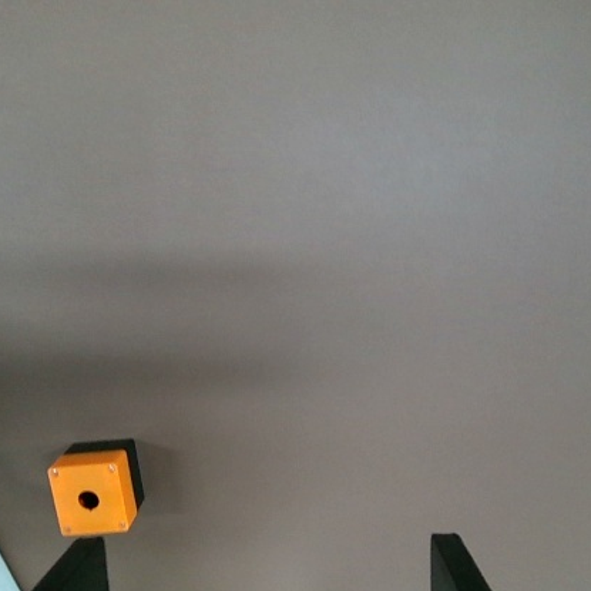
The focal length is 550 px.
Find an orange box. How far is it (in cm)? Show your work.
Position in the image: (94, 480)
Edges: (51, 494), (142, 482)
Size in the image = sqrt((142 - 51)^2 + (494 - 482)^2) = 92 px
Actual size ≈ 9.2 cm
Depth = focal length * actual size / size in the image = 550 * 9.2 / 92 = 55.0 cm
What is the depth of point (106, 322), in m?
0.579
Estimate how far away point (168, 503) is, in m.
0.632
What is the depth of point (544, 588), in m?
0.660
